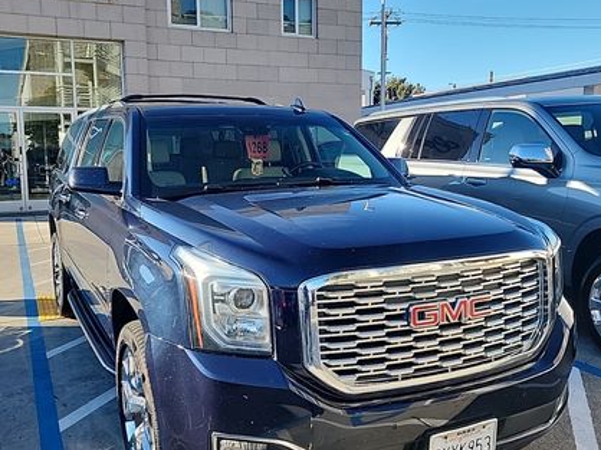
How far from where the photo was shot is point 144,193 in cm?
315

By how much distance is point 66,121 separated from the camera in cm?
1467

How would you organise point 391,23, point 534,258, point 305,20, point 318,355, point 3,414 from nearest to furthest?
point 318,355, point 534,258, point 3,414, point 305,20, point 391,23

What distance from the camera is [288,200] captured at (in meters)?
3.02

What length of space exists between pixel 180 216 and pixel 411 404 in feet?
4.23

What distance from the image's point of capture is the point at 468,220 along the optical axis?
270 cm

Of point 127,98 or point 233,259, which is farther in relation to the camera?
point 127,98

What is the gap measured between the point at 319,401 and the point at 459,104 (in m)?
4.86

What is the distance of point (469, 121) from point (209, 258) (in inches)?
177

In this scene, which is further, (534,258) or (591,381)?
(591,381)

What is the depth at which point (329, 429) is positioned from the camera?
2.11 m

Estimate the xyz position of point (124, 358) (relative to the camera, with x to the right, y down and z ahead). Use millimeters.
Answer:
(-890, 675, 2976)

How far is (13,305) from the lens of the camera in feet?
20.0

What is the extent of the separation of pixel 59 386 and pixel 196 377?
7.95 ft

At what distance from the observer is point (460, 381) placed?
242cm

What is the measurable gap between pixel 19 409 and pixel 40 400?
6.0 inches

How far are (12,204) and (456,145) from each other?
11735 millimetres

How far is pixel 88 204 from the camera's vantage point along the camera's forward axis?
406 cm

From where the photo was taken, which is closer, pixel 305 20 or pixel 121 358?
pixel 121 358

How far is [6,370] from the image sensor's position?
4.38 meters

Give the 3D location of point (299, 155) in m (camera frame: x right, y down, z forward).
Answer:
(-0.01, -0.44, 3.84)

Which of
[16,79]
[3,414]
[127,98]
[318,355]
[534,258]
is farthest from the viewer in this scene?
[16,79]

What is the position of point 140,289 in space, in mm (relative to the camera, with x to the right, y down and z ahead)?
(-719, 290, 2644)
